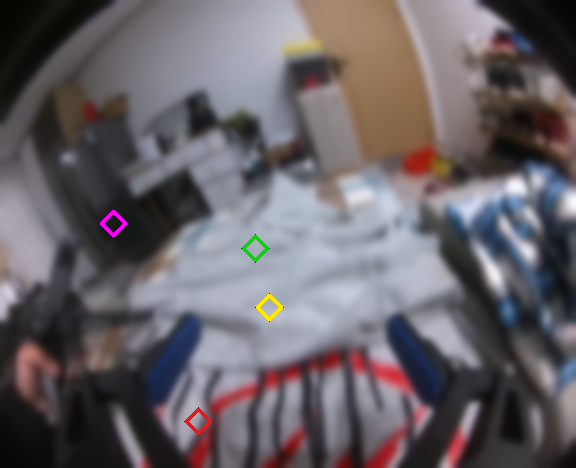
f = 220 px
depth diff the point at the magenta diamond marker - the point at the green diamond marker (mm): 1127
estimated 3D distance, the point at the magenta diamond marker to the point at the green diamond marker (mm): 1937
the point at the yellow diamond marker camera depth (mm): 249
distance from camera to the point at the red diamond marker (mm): 157
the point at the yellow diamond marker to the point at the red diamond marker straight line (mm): 155
